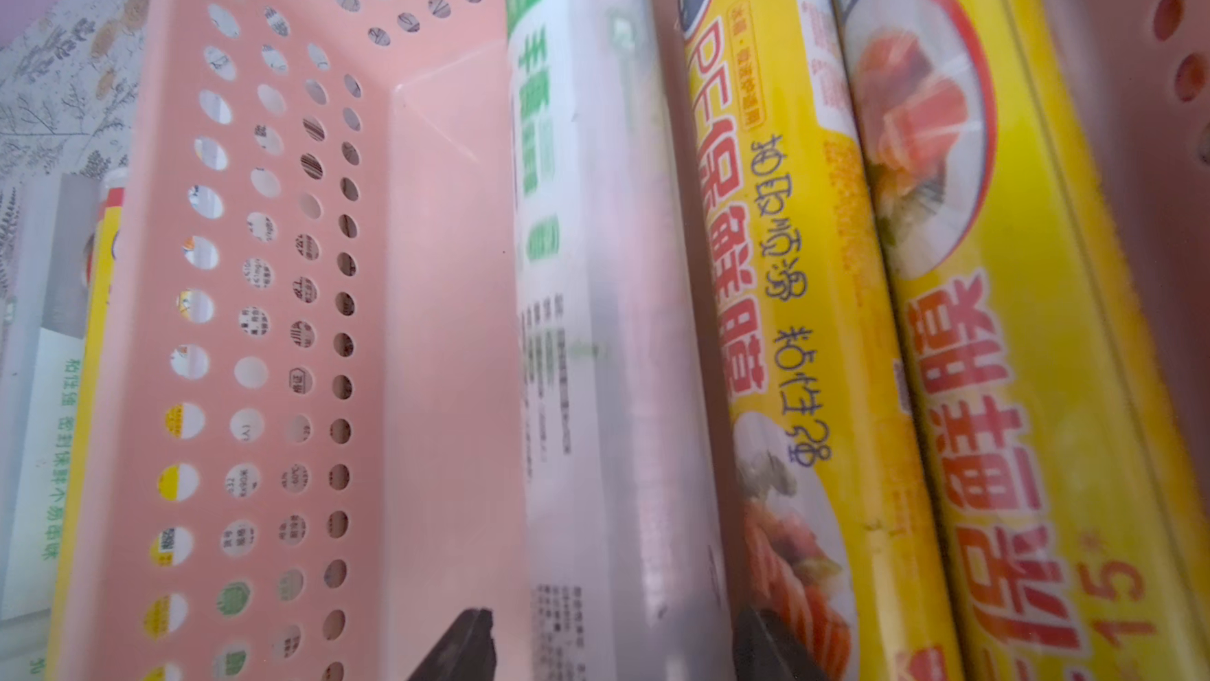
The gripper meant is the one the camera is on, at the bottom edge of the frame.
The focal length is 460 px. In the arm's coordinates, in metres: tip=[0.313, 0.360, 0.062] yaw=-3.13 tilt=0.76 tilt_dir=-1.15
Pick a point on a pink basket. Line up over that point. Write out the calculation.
Pink basket: pixel (332, 201)
Spot straight below the gripper: (612, 642)
Gap right in the image ~ -0.120 m
Gap up in the image ~ 0.126 m
Image right, in the arm's axes = (cos(yaw), sin(yaw)) = (cos(-3.13), sin(-3.13)) = (-1.000, -0.012)
Image up, in the arm's axes = (-sin(yaw), cos(yaw)) = (0.012, -1.000)
Move = gap right * image right + gap up * image up = -0.120 * (-1.000, -0.012) + 0.126 * (0.012, -1.000) = (0.122, -0.125) m
Goal = tip + move = (0.313, 0.360) + (0.122, -0.125) = (0.435, 0.235) m
Length of the move = sqrt(0.122**2 + (-0.125)**2) = 0.175 m
Lined up to begin with (within 0.02 m)? 0.175 >= 0.02, so no
